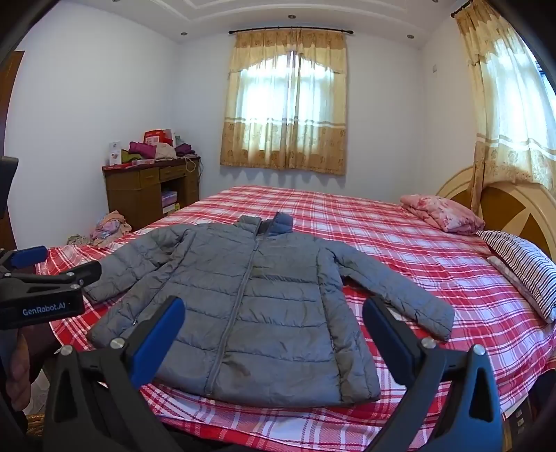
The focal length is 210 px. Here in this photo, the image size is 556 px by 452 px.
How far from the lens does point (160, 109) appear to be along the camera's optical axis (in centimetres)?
218.1

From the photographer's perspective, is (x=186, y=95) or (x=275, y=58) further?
(x=186, y=95)

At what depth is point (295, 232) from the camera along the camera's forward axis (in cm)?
74.7

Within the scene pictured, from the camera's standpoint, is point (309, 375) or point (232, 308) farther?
point (232, 308)

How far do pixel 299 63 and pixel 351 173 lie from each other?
148.8 centimetres

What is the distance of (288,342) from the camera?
0.305 m

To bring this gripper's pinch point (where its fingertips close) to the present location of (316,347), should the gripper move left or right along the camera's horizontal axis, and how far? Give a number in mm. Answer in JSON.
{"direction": "right", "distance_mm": 69}

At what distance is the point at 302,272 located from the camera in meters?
0.479

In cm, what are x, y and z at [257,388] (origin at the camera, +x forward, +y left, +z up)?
(22.9, 1.8, -19.8)

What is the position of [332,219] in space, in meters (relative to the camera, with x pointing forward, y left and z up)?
(0.982, -0.289, 0.083)

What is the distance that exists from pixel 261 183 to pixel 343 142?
109.4 centimetres

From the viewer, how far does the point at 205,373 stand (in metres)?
0.245

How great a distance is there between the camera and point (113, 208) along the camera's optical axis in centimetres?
176.6

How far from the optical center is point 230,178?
8.586ft

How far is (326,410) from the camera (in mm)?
211

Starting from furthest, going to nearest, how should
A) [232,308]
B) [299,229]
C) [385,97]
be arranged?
[385,97], [299,229], [232,308]

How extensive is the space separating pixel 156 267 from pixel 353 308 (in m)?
0.481

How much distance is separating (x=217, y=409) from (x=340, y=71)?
9.146 feet

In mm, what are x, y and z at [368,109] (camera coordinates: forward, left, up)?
(1942, -1111, 1473)

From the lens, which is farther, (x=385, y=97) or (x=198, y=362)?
(x=385, y=97)

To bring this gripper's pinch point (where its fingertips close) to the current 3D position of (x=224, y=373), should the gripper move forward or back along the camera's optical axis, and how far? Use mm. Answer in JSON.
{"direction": "forward", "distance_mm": 121}

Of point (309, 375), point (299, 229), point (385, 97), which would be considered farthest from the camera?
point (385, 97)

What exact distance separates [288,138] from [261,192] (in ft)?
3.666

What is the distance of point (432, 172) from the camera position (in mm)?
1762

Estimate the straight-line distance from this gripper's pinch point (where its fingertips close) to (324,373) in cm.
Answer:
20.7

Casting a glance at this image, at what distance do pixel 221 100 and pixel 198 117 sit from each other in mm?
385

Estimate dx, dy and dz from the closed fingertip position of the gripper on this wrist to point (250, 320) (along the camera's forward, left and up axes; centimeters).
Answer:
(22.1, 3.7, -10.8)
